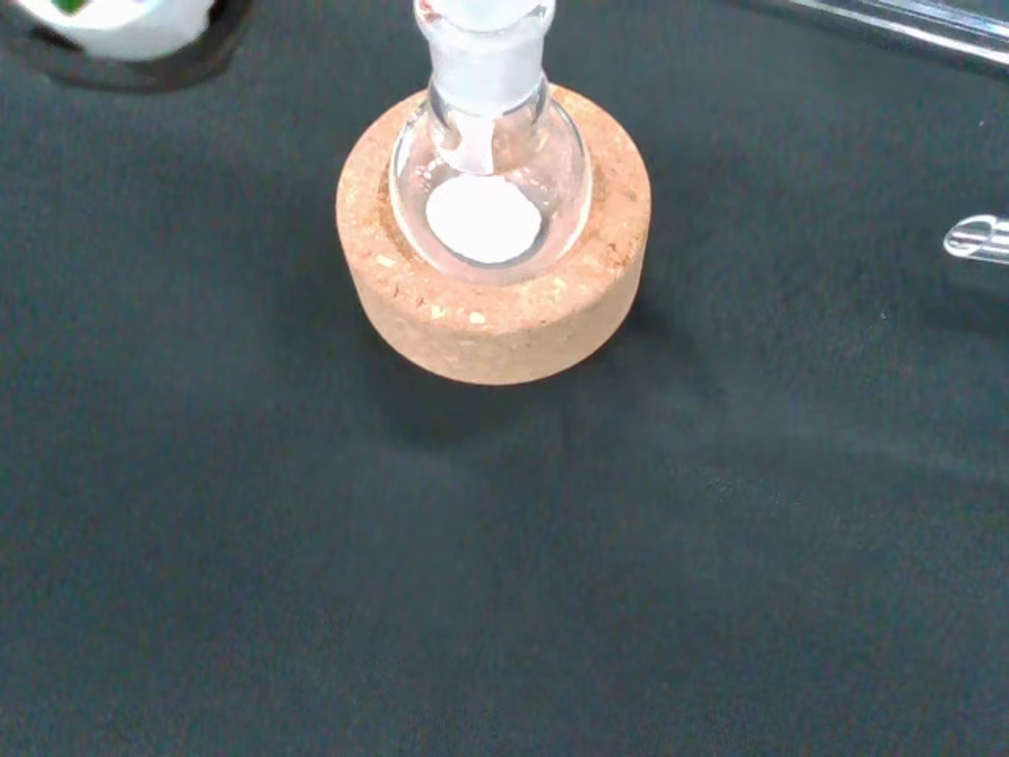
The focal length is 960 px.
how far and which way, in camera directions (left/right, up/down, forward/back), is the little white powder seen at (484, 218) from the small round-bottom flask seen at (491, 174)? left: 0.2 cm, down: 0.9 cm and forward: 0.8 cm
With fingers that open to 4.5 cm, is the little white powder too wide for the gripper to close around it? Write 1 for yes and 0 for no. 0
